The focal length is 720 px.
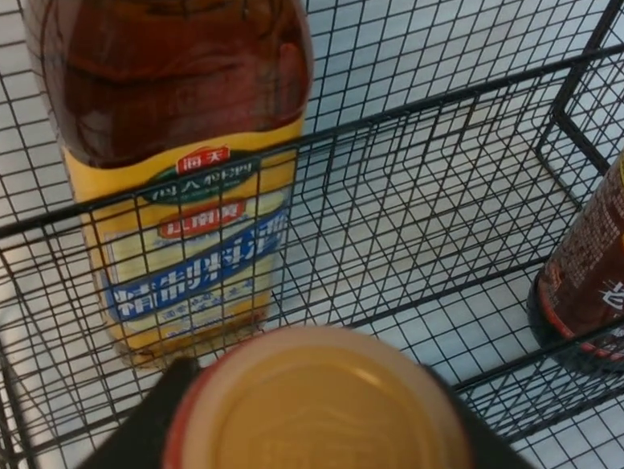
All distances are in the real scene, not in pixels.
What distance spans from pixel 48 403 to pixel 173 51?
22.6cm

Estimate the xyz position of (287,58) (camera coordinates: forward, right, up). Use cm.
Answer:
(20.3, -0.7, 4.9)

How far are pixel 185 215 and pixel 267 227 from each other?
1.65 inches

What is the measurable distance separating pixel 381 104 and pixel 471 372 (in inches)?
6.52

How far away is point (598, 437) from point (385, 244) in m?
0.154

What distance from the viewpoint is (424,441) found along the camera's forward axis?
2.69 inches

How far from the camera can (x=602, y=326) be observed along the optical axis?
1.016ft

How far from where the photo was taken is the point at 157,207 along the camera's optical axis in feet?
0.761

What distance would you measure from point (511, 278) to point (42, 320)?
0.860ft

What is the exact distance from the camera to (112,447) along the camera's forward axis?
87 millimetres

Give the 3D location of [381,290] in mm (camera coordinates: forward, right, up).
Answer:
(415, 39, -32)

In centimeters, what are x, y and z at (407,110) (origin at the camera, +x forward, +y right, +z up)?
(23.3, 3.0, 4.0)

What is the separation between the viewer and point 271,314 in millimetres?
394

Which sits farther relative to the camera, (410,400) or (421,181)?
(421,181)

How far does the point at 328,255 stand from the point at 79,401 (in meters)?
0.161

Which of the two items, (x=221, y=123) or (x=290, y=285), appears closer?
(x=221, y=123)

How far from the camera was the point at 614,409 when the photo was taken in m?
0.397

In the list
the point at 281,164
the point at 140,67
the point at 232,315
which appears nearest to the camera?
the point at 140,67

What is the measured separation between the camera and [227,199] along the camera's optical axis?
24.1 cm

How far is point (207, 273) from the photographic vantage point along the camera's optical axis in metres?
0.281

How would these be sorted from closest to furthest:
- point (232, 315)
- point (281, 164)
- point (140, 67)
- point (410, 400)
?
point (410, 400) < point (140, 67) < point (281, 164) < point (232, 315)

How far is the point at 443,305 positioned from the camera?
0.417 metres

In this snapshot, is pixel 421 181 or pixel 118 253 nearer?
pixel 118 253
